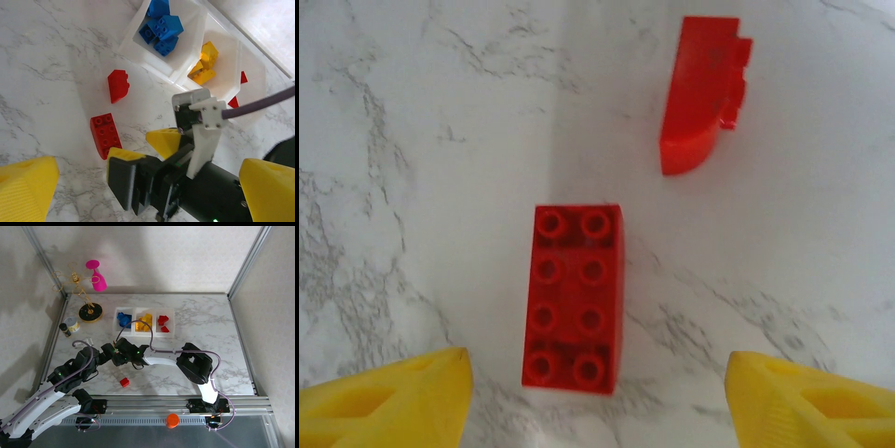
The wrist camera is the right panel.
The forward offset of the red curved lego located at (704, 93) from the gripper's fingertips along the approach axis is 6 centimetres.
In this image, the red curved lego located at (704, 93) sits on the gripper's right.
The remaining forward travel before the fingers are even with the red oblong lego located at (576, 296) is 3 centimetres.
